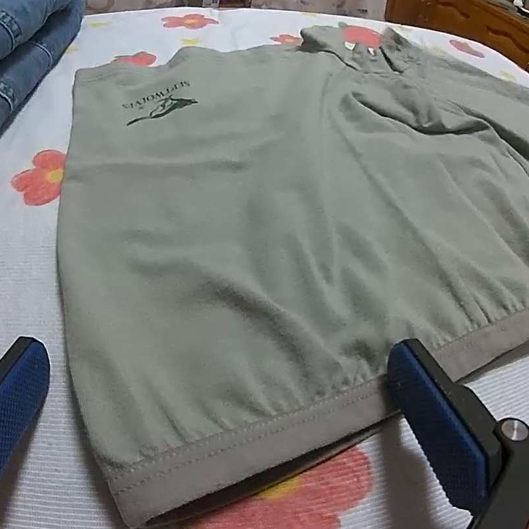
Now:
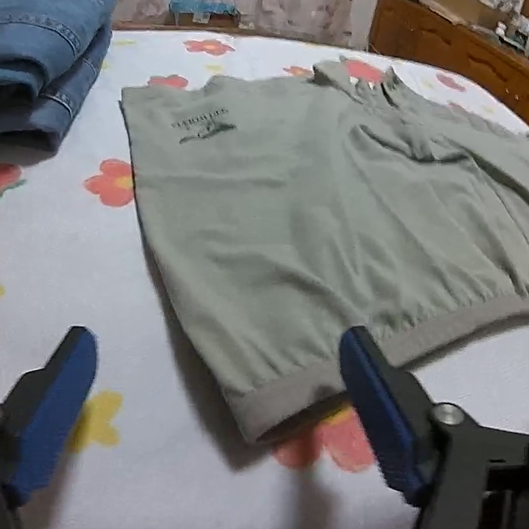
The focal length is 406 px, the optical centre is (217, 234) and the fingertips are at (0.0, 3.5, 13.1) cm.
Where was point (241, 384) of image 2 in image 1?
[122, 452]
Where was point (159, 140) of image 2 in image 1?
[104, 124]
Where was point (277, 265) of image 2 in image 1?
[211, 277]
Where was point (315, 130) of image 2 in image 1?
[293, 99]
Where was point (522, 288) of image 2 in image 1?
out of view
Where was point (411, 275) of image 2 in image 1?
[407, 282]
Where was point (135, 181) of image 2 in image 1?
[64, 173]
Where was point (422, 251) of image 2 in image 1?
[424, 246]
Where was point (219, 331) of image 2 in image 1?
[109, 371]
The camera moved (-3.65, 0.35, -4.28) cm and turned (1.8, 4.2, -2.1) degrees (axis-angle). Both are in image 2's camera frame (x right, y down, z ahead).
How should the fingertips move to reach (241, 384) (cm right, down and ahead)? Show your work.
Match in image 1: (122, 452)
Lens distortion: large, but it mostly cancels out here
With the camera's turn undone = (122, 452) rotated by (-1.8, -4.2, 2.1) degrees = (79, 469)
Disparity in x = 79 − 241 = -162 px
Pixels from centre = 79 − 217 = -138 px
Depth = (focal length × move right − pixels from centre × move ahead) ÷ disparity = (406 × (-3.65) − (-138) × (-4.28)) ÷ (-162) = (-1481.9 − 590.64) ÷ (-162) = -2072.54 ÷ (-162) = 12.8 cm
Right of the camera ≈ 0.8 cm
Down from the camera ≈ 5.0 cm
Offset = (right, down, depth) − fingertips = (0.8, 5.0, 12.8) − (0.0, 3.5, 13.1) = (0.8, 1.5, -0.3) cm
Would the fingertips close on that exact spot? maybe
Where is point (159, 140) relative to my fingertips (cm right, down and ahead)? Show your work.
Match in image 1: (104, 124)
Lens distortion: small
With the camera's turn undone = (104, 124) rotated by (-1.8, -4.2, 2.1) degrees = (76, 131)
Disparity in x = 76 − 159 = -83 px
Pixels from centre = 76 − 217 = -141 px
Depth = (focal length × move right − pixels from centre × move ahead) ÷ disparity = (406 × (-3.65) − (-141) × (-4.28)) ÷ (-83) = (-1481.9 − 603.48) ÷ (-83) = -2085.38 ÷ (-83) = 25.1 cm
Right of the camera ≈ -3.7 cm
Down from the camera ≈ -6.0 cm
Offset = (right, down, depth) − fingertips = (-3.7, -6.0, 25.1) − (0.0, 3.5, 13.1) = (-3.7, -9.5, 12.0) cm
Would the fingertips close on that exact spot? no
